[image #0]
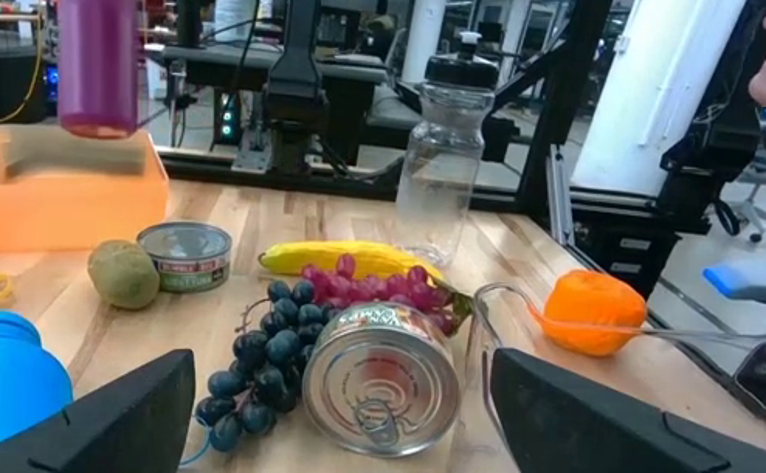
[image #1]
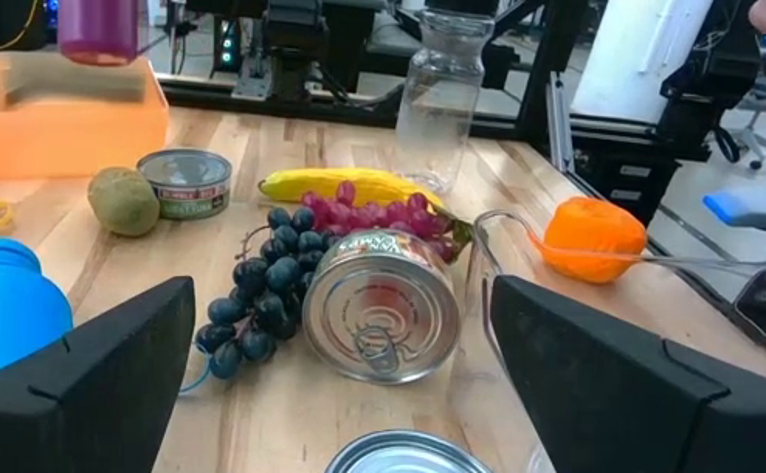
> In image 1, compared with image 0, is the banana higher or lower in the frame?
higher
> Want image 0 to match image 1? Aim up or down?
down
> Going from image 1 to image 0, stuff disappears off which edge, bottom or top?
bottom
